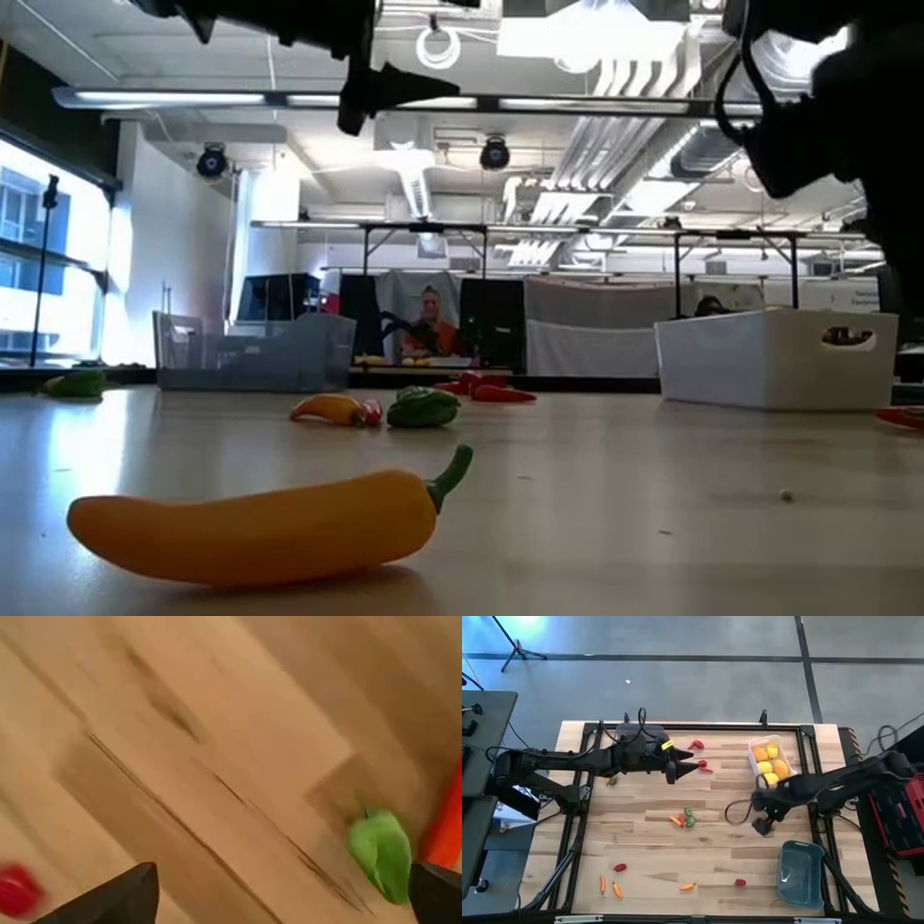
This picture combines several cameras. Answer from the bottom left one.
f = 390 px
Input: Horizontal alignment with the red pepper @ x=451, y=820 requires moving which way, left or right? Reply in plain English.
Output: That's right.
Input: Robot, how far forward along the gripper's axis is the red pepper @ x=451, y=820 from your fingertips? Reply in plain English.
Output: About 5.4 centimetres.
